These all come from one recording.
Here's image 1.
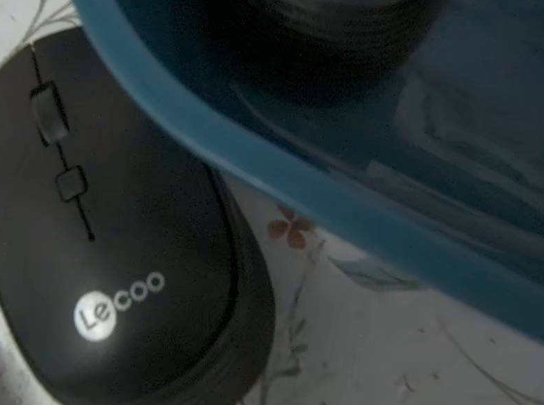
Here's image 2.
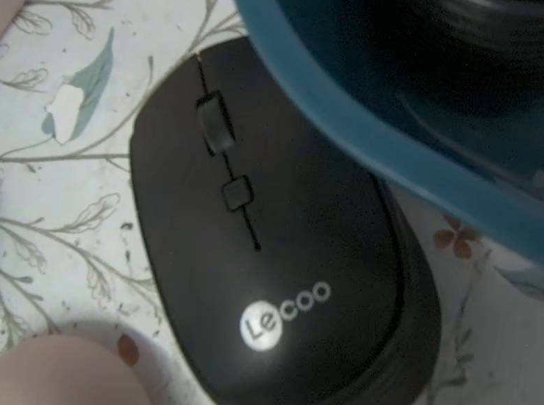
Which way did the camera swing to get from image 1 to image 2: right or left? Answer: left
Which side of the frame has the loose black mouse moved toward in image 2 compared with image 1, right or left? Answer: right
